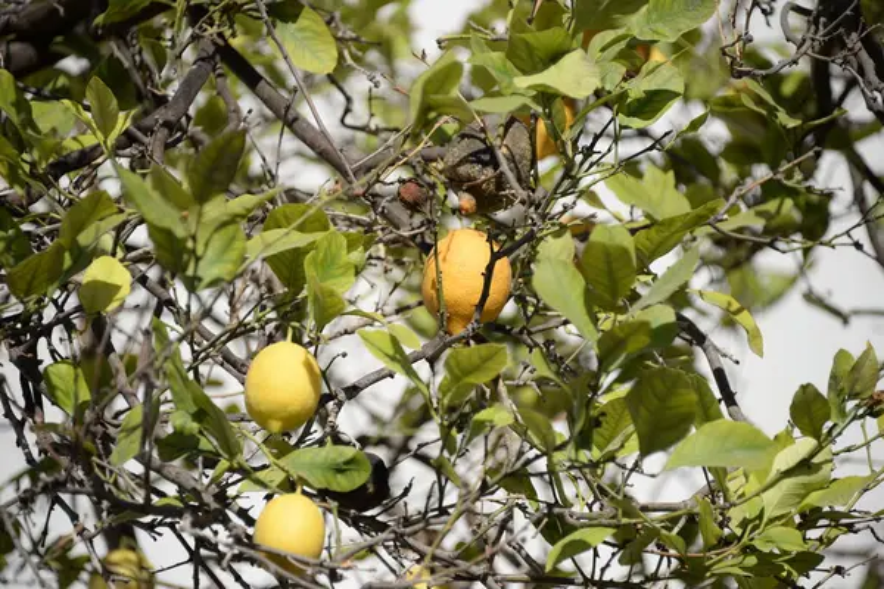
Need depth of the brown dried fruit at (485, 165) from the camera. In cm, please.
Depth: 128.3 cm.
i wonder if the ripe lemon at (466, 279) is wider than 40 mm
Yes
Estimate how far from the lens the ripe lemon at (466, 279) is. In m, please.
Approximately 1.210 m.
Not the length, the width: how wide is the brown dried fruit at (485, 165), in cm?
My estimate is 7.3 cm.
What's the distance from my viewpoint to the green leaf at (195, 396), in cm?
Looks like 104.4 cm.
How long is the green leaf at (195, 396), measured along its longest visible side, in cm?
11.2 cm end to end.
